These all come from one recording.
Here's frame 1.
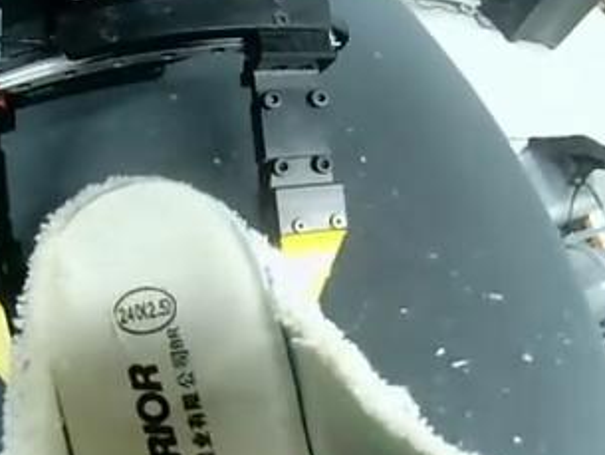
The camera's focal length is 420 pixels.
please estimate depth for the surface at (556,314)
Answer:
~18.5 centimeters
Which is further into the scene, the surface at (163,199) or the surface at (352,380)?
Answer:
the surface at (163,199)
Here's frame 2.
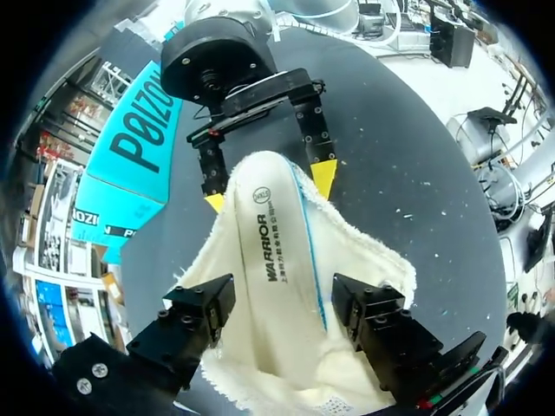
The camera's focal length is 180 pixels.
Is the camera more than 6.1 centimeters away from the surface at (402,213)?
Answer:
yes
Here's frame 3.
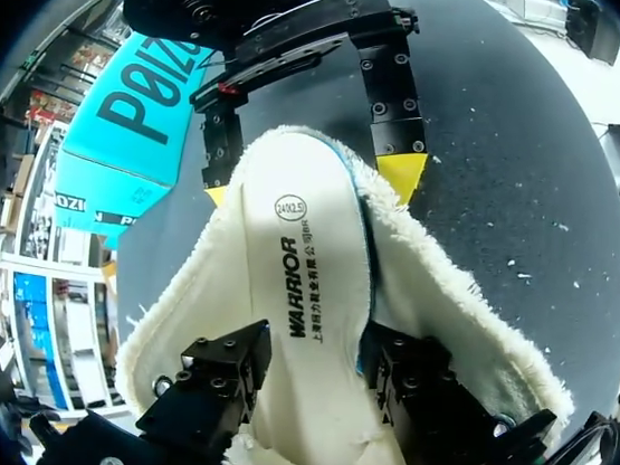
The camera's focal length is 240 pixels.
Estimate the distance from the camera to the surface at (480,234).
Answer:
~9.3 centimeters
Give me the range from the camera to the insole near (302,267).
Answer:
~10.2 centimeters
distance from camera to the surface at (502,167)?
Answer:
~9.0 centimeters
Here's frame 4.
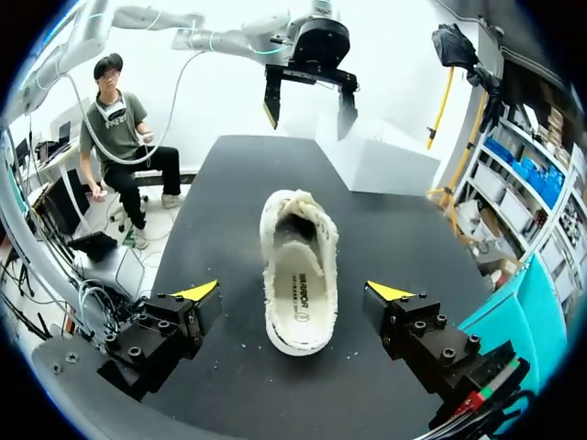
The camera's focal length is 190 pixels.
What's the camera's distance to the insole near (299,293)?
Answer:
~22.3 centimeters
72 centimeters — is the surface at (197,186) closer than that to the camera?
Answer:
yes
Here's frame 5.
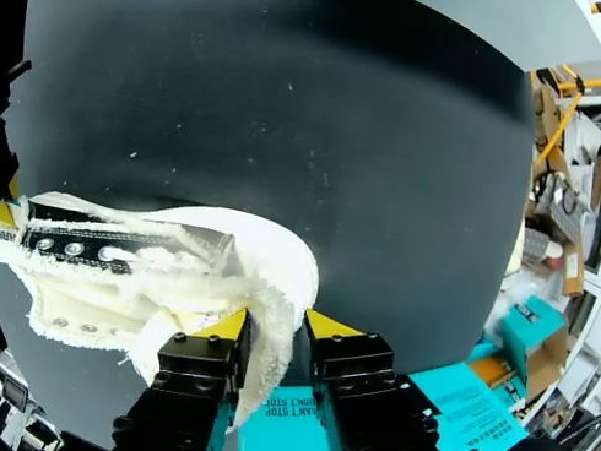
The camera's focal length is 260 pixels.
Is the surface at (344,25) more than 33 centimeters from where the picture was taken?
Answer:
no
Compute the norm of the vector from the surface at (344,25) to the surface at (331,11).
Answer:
~1.5 centimeters
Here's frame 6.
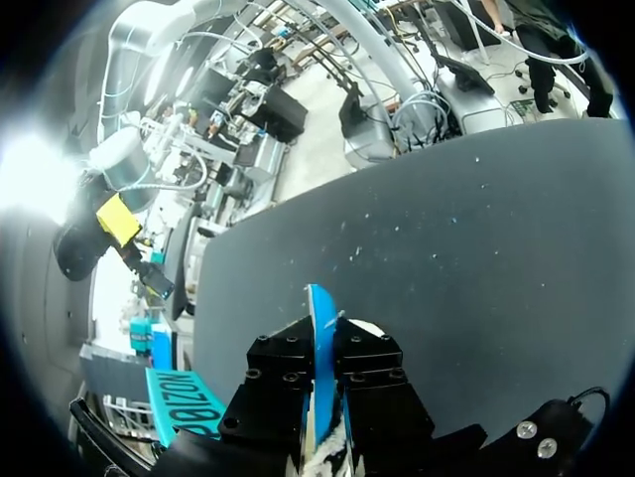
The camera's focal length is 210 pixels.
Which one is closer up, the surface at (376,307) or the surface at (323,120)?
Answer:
the surface at (376,307)
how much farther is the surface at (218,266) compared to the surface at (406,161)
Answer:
~25.6 centimeters
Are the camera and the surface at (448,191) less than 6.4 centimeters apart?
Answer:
no
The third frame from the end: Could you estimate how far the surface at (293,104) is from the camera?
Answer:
~135.8 centimeters
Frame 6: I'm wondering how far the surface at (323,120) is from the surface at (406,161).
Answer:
~188.4 centimeters
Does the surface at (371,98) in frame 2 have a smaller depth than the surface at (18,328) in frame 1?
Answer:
no
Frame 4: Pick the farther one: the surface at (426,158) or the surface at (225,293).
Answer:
the surface at (426,158)
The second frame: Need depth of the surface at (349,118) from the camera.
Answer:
~17.0 centimeters
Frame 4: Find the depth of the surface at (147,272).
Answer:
~87.2 centimeters
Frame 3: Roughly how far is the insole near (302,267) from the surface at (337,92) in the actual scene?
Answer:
~12.6 centimeters
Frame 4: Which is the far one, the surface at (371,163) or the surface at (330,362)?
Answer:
the surface at (371,163)
